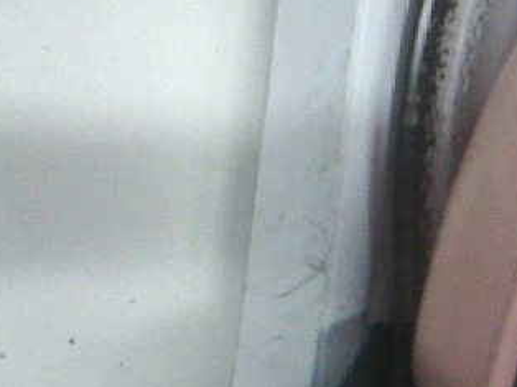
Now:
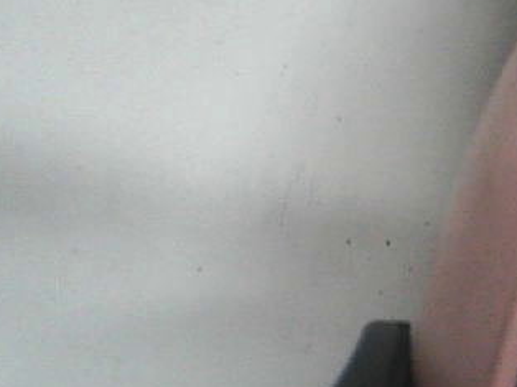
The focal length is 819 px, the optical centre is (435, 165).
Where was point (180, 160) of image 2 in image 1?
out of view
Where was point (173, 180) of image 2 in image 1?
out of view
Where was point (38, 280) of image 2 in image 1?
out of view
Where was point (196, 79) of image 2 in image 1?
out of view
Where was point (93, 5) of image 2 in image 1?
out of view
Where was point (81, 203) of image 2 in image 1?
out of view
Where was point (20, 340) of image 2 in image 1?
out of view
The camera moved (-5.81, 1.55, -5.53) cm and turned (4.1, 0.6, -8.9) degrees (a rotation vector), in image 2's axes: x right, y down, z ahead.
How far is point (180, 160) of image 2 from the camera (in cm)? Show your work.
Same point in image 1: out of view, so can't triangulate
Depth ≈ 17.3 cm
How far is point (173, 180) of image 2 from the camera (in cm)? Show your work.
Same point in image 1: out of view, so can't triangulate
Depth ≈ 17.3 cm
